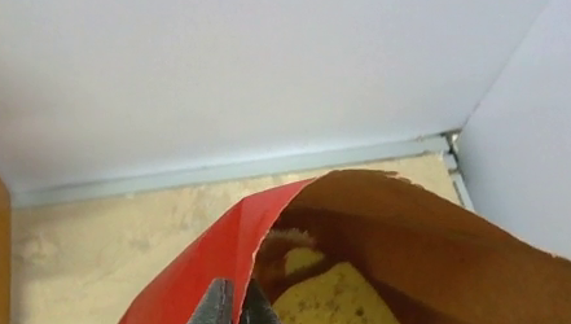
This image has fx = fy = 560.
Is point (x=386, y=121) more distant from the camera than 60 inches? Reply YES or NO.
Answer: NO
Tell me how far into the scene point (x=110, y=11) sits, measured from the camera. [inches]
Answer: 18.7 inches
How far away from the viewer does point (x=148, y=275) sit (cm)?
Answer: 62.4 centimeters
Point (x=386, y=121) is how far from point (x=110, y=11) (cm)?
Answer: 37.9 centimeters
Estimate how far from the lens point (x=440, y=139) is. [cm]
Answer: 78.7 centimeters
